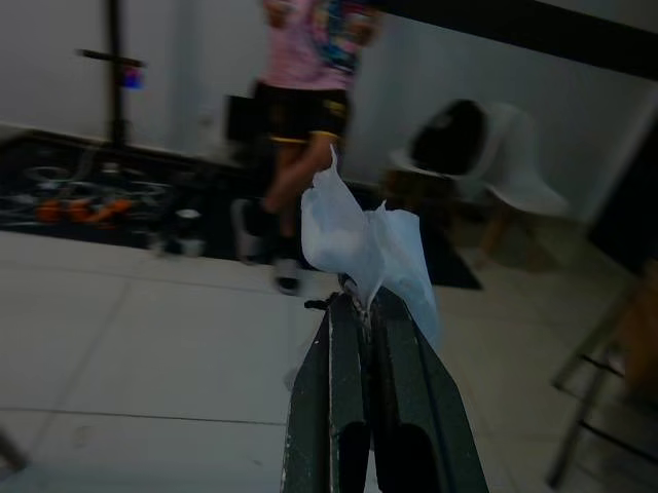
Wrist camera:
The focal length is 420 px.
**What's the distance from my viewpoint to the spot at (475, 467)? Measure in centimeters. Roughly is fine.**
7 cm

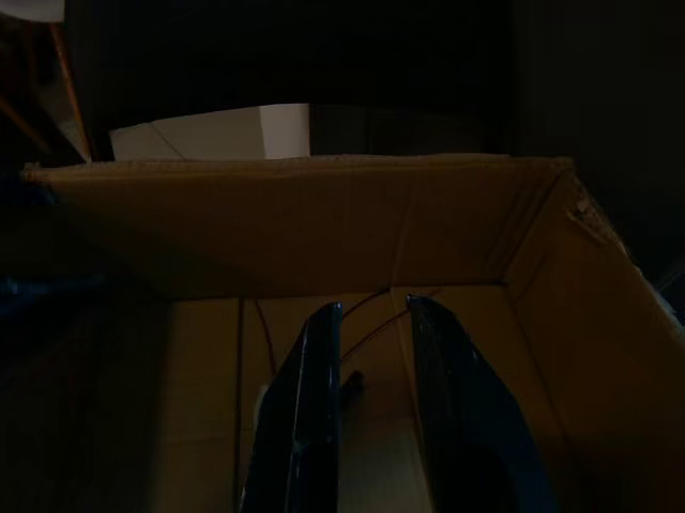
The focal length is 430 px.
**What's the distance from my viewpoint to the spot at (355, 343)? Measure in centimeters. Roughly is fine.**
39 cm

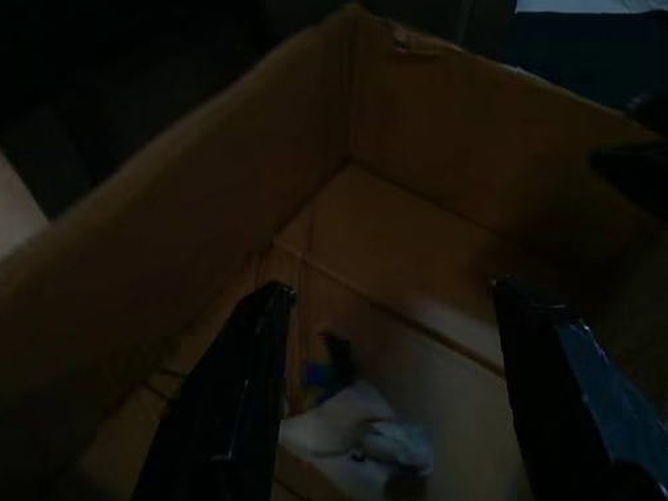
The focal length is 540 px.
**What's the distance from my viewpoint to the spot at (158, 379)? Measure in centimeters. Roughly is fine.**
38 cm

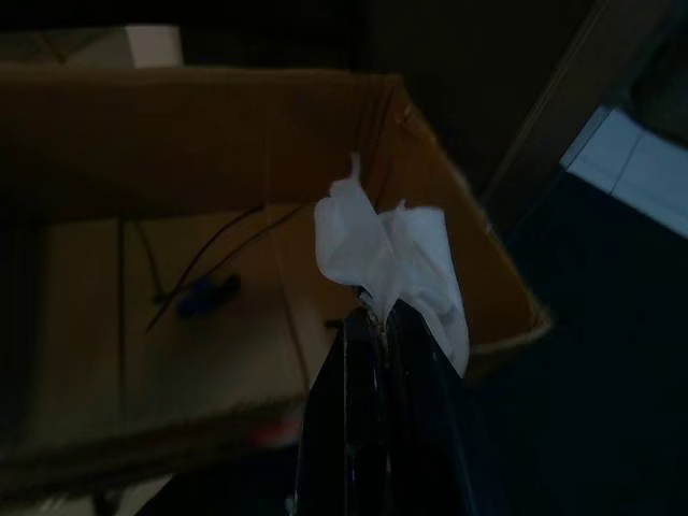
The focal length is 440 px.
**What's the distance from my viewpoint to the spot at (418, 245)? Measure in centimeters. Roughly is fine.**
12 cm

